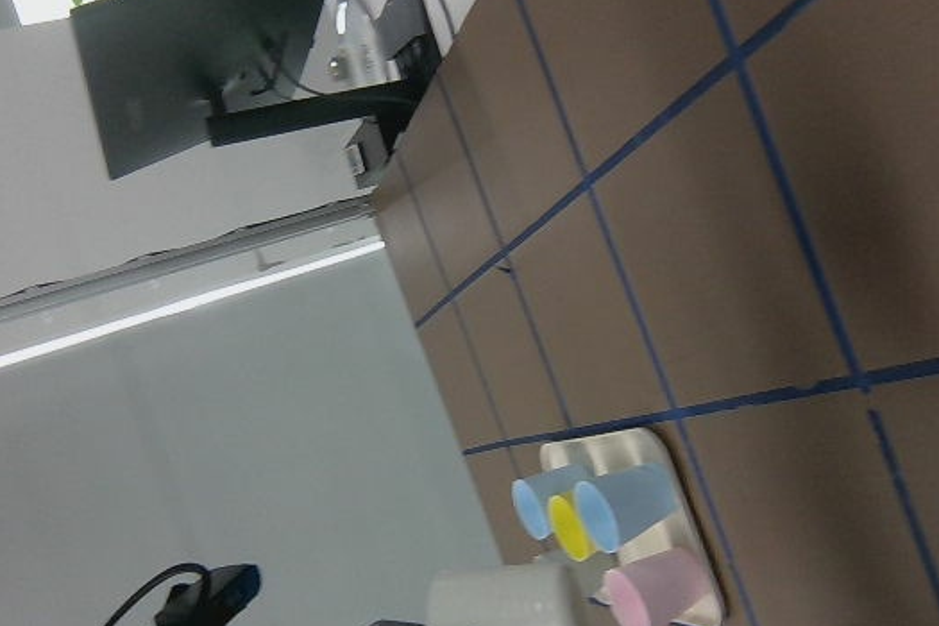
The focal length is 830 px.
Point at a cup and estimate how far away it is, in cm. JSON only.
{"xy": [653, 591], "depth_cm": 81.2}
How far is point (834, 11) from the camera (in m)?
0.49
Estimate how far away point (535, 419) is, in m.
1.11
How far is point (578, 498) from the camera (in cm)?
85.2
